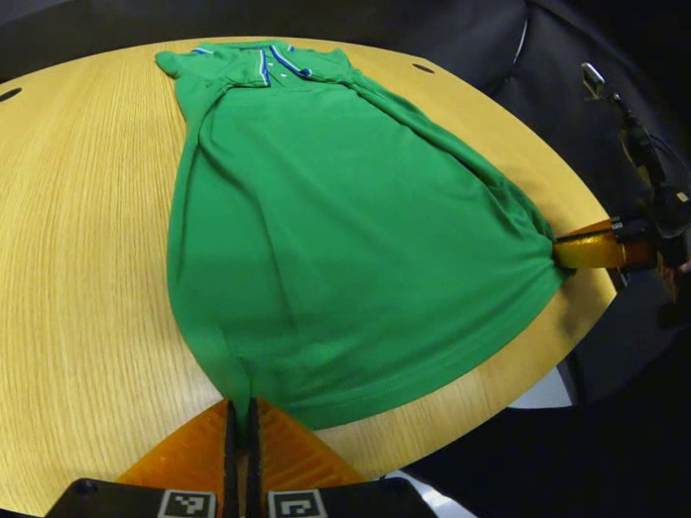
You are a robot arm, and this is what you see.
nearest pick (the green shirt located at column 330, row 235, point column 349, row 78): the green shirt located at column 330, row 235
